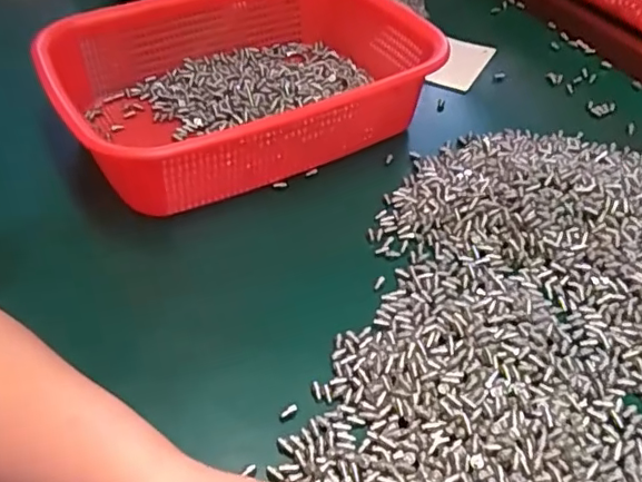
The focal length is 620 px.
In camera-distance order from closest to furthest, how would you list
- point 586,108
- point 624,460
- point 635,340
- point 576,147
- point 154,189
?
point 624,460 → point 635,340 → point 154,189 → point 576,147 → point 586,108

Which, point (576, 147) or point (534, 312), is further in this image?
point (576, 147)

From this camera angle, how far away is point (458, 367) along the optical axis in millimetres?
348

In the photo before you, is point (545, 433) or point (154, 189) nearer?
point (545, 433)

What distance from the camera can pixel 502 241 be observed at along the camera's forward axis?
0.419 m

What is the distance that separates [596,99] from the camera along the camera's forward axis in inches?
22.39

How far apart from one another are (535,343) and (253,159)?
217 mm

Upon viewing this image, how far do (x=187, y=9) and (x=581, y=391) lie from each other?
44.1cm

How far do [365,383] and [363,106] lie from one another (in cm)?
19.9

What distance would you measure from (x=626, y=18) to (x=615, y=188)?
243 mm

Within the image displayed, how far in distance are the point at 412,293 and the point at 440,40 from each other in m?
0.205

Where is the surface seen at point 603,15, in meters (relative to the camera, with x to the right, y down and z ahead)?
(0.269, -0.216, 0.604)

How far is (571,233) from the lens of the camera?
1.367ft

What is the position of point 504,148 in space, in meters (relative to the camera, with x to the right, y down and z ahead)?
(0.143, -0.072, 0.492)

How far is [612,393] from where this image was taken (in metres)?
0.343

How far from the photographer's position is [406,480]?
11.82 inches

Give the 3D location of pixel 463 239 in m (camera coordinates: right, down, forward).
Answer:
(0.096, -0.001, 0.423)

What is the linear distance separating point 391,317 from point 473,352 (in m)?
0.051

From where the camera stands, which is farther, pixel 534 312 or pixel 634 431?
pixel 534 312

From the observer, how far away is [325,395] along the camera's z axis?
33.7 cm

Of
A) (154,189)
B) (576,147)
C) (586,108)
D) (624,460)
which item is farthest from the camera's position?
(586,108)

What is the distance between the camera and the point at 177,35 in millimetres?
559

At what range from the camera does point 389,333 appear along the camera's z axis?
36.4 cm
